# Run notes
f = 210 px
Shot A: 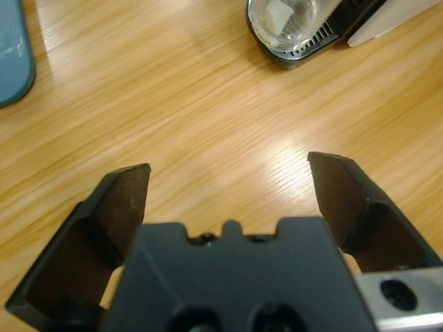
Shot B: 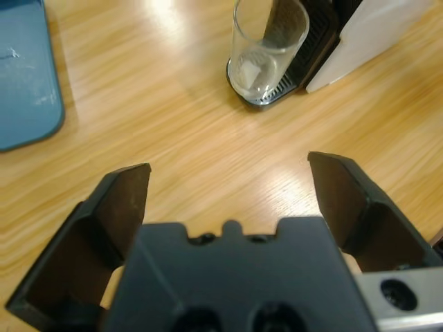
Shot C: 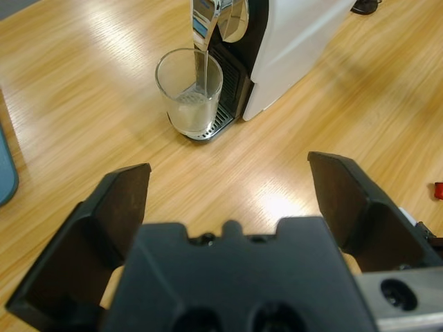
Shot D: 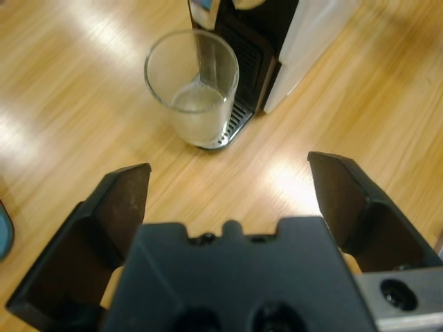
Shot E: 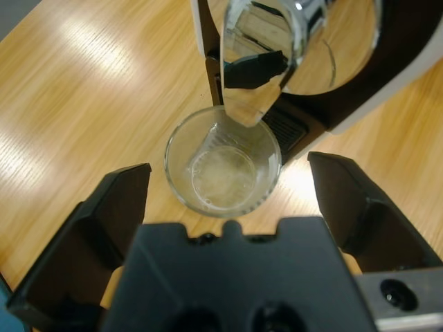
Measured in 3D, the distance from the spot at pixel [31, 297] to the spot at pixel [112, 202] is 39 millimetres.
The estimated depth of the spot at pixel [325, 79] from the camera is 83 millimetres.
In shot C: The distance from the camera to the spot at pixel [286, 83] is 335 millimetres.
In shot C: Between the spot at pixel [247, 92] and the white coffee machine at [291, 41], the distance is 73 millimetres.
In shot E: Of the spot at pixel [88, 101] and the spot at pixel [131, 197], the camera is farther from the spot at pixel [88, 101].
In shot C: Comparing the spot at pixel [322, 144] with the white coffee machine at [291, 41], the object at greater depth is the spot at pixel [322, 144].
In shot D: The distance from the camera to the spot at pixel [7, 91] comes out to 259 millimetres.
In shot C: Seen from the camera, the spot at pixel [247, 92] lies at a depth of 267 millimetres.
